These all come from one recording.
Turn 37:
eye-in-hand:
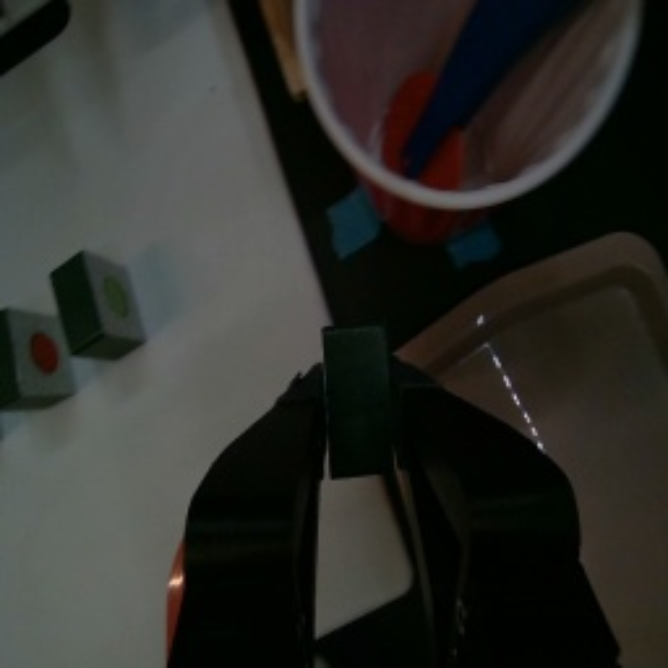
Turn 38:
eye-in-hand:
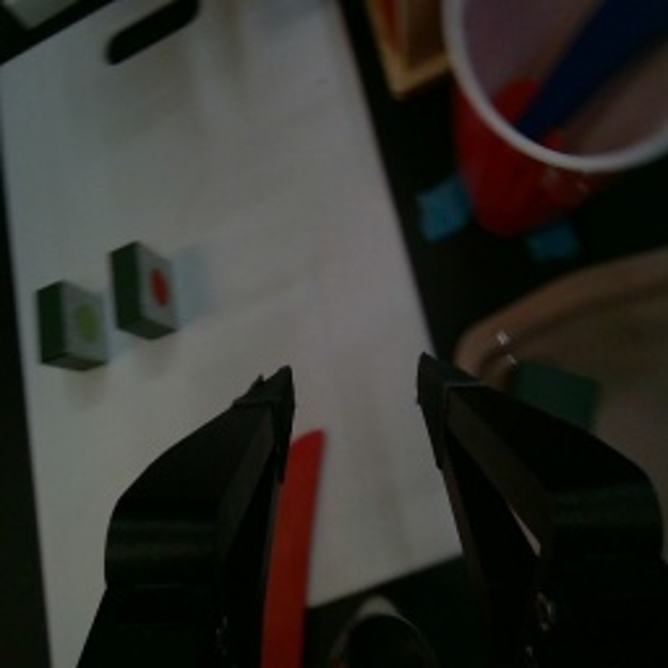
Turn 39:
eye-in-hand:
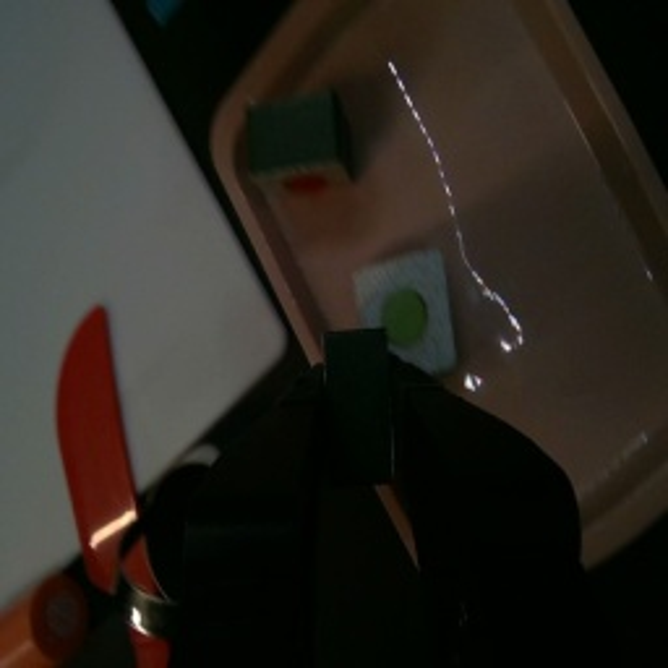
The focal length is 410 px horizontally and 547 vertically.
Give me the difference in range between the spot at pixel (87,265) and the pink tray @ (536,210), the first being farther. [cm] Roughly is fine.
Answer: That's about 4cm.
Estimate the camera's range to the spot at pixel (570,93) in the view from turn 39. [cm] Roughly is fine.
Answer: Roughly 16cm from the viewpoint.
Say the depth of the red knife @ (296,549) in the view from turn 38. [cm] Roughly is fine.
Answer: Looks like 23cm.
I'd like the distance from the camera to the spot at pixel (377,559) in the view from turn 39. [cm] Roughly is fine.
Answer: Roughly 19cm.
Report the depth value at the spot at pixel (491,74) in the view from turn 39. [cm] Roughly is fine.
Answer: Roughly 17cm from the viewpoint.
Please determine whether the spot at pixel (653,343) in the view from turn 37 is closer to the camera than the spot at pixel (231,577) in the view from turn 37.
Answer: no
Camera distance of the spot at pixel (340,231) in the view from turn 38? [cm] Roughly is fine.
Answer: Close to 25cm.
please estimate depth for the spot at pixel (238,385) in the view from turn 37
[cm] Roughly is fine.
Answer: The spot at pixel (238,385) in the view from turn 37 sits about 22cm away.
